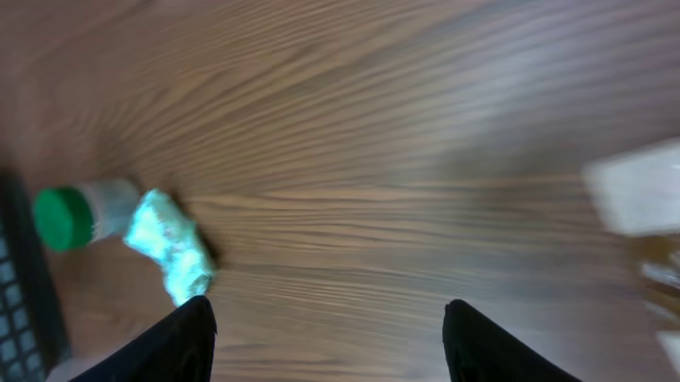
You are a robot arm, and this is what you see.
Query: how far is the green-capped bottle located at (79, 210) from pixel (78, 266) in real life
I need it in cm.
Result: 23.1
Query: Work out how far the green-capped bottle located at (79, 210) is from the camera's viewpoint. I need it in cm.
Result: 34.5
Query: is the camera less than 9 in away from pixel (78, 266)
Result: no
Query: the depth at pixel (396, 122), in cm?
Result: 25.9
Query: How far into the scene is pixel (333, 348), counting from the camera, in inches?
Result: 12.8
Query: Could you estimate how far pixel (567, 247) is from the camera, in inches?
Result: 8.8
